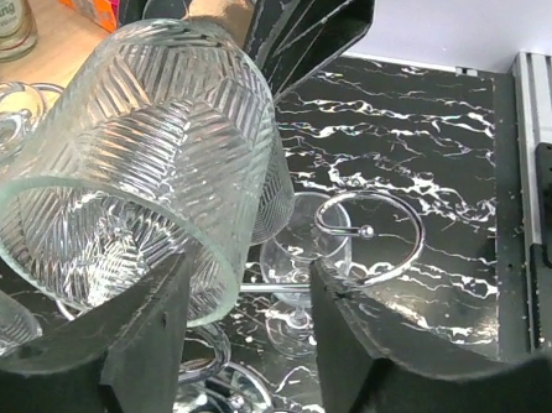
[INFO] 3D dist the spot at pixel <378, 156> to the spot at pixel <110, 407> (centimeters): 64.0
[INFO] point-to-point distance the spot at pixel <520, 165>–the spot at pixel <249, 32> (centimeters): 61.4
[INFO] Euclidean distance the spot at pixel <223, 166> to the spot at pixel <208, 41> (centimeters): 4.3
[INFO] the spot at pixel <378, 156> distance from lens (centimeters): 67.6
[INFO] camera-to-spot at pixel <249, 32> distance (centimeters): 16.7
[INFO] further back: the spot at pixel <208, 41> or the spot at pixel <110, 407>: spot at pixel <208, 41>
